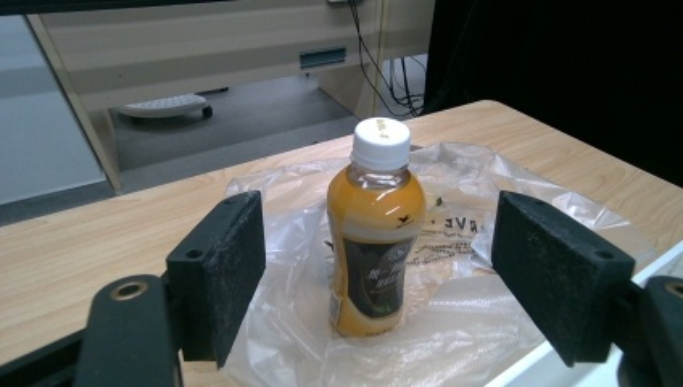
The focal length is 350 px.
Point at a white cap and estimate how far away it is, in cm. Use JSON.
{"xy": [380, 153], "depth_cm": 17.5}
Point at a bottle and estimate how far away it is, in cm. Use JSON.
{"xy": [376, 195], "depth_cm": 18.7}
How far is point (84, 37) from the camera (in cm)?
104.8
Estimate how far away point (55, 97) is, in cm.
107.0
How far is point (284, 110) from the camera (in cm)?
190.6
